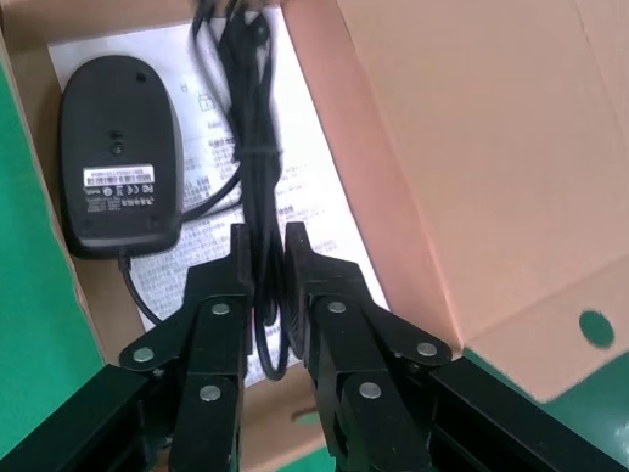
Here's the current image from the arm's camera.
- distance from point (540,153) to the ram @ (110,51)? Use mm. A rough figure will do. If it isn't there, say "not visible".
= not visible
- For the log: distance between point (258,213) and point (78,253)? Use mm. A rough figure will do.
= 141
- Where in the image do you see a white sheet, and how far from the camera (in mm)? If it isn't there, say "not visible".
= (320,181), 340 mm
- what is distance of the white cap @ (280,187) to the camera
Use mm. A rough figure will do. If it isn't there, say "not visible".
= not visible
